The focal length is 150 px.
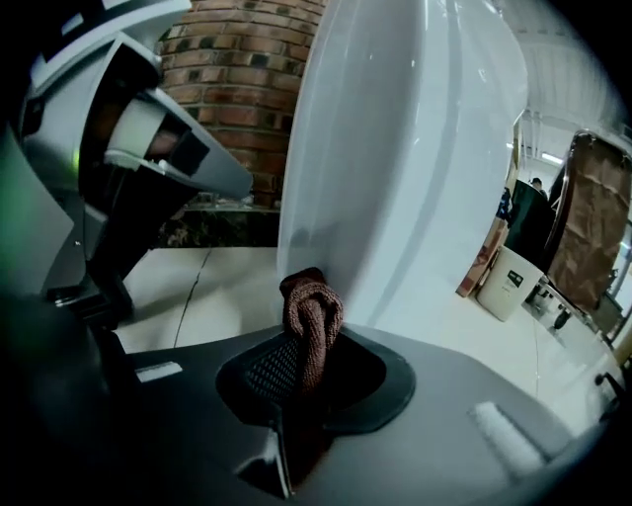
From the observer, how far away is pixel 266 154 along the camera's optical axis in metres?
0.365

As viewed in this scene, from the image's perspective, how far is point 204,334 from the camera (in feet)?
0.618

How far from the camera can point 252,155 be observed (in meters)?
0.353

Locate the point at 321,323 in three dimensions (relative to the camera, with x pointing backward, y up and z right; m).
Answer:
(-0.082, -0.043, 0.002)

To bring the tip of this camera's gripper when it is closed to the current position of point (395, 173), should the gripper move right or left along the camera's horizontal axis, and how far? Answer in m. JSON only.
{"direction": "right", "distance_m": 0.049}

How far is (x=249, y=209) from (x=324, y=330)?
42.5 centimetres

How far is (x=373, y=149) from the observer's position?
0.264 feet

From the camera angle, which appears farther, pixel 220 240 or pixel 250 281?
pixel 220 240

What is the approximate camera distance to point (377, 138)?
76 millimetres

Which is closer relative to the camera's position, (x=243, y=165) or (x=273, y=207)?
(x=243, y=165)

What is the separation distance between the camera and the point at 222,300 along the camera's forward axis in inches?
10.16

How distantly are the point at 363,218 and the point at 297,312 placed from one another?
0.072m

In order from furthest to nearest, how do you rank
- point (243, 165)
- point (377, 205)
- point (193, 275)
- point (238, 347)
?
point (243, 165) → point (193, 275) → point (377, 205) → point (238, 347)

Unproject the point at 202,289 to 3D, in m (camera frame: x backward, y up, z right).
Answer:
(-0.267, -0.083, -0.245)

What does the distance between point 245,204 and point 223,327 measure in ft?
1.105

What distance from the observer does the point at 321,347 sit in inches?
3.12

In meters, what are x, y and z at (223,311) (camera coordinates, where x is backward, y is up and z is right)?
(-0.238, -0.114, -0.174)

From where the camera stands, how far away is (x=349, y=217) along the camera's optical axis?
104mm

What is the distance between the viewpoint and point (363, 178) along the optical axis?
9.1cm

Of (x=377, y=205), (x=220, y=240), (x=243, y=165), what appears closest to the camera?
(x=377, y=205)

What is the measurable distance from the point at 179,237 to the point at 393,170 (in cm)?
54.0

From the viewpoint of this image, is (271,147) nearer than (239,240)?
Yes

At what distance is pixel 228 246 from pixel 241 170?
40.4 cm

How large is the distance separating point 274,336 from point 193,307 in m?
0.262

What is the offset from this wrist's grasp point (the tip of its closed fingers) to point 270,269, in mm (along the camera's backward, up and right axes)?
(-274, 2, -119)

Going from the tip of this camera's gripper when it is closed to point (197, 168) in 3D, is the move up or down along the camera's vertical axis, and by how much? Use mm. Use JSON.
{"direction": "up", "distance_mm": 101}

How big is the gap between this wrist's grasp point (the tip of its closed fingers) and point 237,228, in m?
0.407
